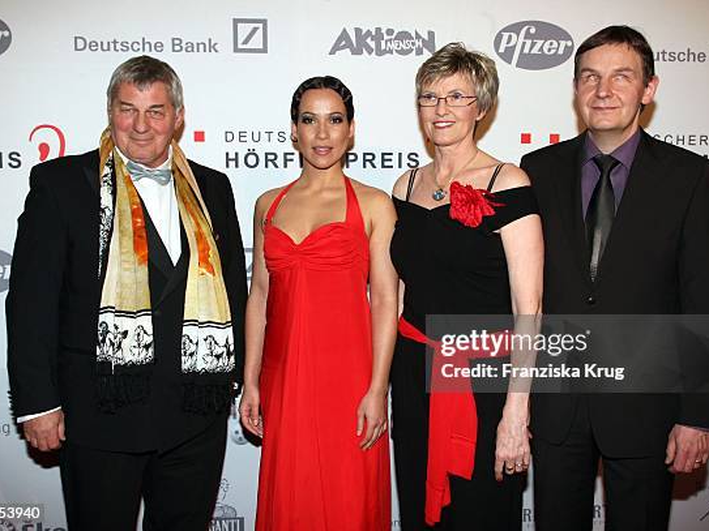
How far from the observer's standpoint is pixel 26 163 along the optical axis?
3.21m

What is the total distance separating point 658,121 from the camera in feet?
11.3

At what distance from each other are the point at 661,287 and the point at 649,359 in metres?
0.24

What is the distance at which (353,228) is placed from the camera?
2410mm

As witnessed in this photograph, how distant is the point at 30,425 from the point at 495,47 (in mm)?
2551

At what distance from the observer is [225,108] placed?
3.24 meters

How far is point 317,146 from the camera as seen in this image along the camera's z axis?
8.02 ft

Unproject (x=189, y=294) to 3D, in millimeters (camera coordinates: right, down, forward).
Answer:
(-553, 97, 2332)

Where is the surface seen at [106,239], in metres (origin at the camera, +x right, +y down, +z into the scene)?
(-0.81, -0.08, 2.26)

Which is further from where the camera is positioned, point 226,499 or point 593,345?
point 226,499

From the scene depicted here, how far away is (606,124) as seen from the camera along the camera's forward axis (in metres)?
2.25

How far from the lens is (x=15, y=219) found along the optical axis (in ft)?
10.6

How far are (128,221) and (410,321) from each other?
998mm

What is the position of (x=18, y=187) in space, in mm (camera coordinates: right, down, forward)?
(-1557, -364, 3217)

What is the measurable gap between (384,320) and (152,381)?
810mm

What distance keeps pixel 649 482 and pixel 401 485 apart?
2.70 feet

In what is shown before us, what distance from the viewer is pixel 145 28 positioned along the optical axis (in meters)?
3.19

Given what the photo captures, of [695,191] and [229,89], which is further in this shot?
[229,89]

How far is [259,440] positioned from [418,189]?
1606mm

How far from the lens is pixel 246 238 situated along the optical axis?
3390 mm

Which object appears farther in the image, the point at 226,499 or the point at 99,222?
the point at 226,499
